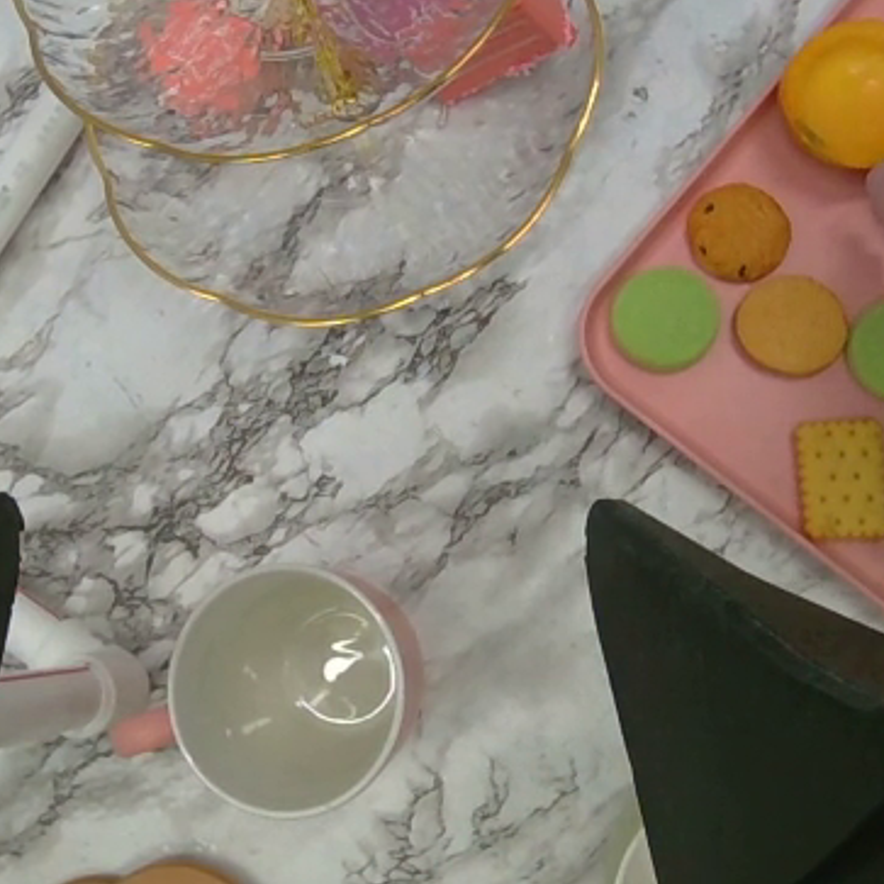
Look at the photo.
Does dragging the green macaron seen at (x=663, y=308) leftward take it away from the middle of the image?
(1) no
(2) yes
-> 1
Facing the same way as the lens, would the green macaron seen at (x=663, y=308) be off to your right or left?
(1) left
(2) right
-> 2
